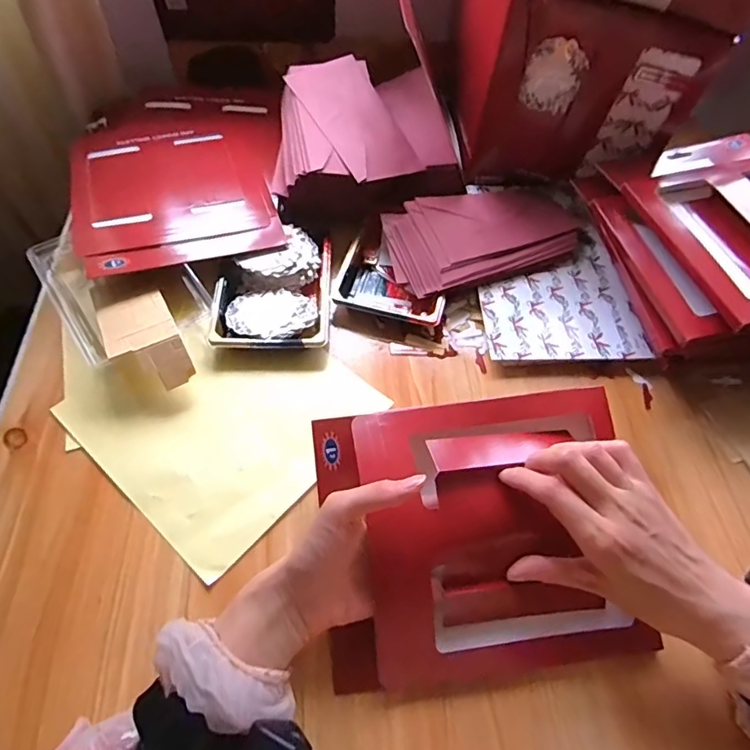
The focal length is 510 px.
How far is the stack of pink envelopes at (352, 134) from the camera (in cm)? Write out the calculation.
Endpoints: (276, 158), (457, 158)
Actual size ~ 20.7 cm
Size in pixels = 457 - 276 = 181 px
Depth = focal length * actual size / size in pixels = 510 * 20.7 / 181 = 58.3 cm
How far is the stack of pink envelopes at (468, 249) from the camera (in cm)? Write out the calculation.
Endpoints: (391, 263), (577, 219)
Actual size ~ 21.2 cm
Size in pixels = sqrt((577 - 391)**2 + (263 - 219)**2) = 191 px
Depth = focal length * actual size / size in pixels = 510 * 21.2 / 191 = 56.6 cm
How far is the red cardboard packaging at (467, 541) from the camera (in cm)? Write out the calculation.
Endpoints: (332, 683), (662, 641)
Actual size ~ 24.7 cm
Size in pixels = sqrt((662 - 332)**2 + (683 - 641)**2) = 333 px
Depth = focal length * actual size / size in pixels = 510 * 24.7 / 333 = 37.8 cm
